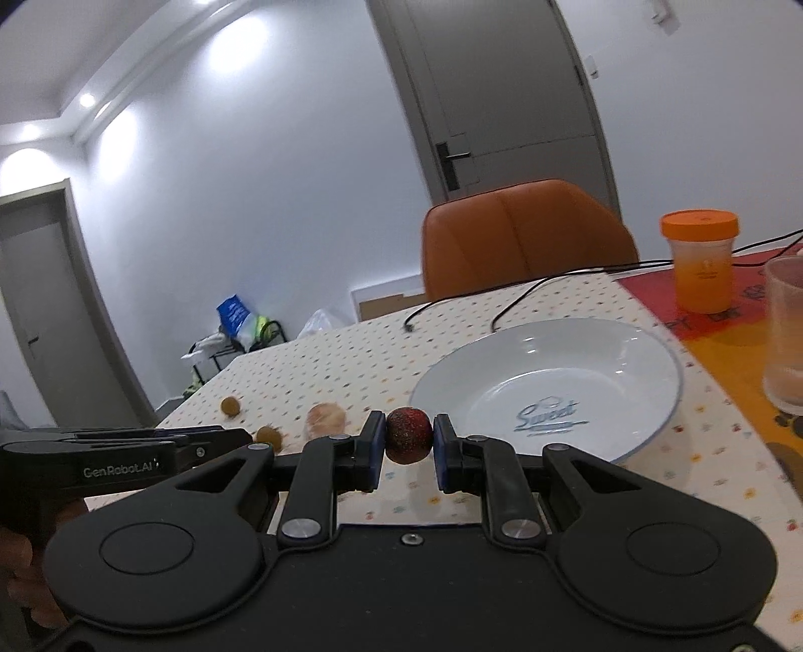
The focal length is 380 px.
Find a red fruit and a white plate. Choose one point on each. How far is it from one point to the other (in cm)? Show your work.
Red fruit: at (408, 438), depth ≈ 12.3 cm
White plate: at (597, 385), depth ≈ 28.3 cm
Gap in the image plane ≈ 15.6 cm
Depth gap = 28.3 − 12.3 = 16.0 cm
Straight-line distance = √(gap in the image plane² + depth gap²) = √(15.6² + 16.0²) = 22.3 cm
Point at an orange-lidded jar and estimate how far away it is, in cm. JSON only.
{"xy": [701, 236], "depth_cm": 29.7}
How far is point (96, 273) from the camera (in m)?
2.010
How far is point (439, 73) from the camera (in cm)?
145.0
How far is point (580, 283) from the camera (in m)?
0.528
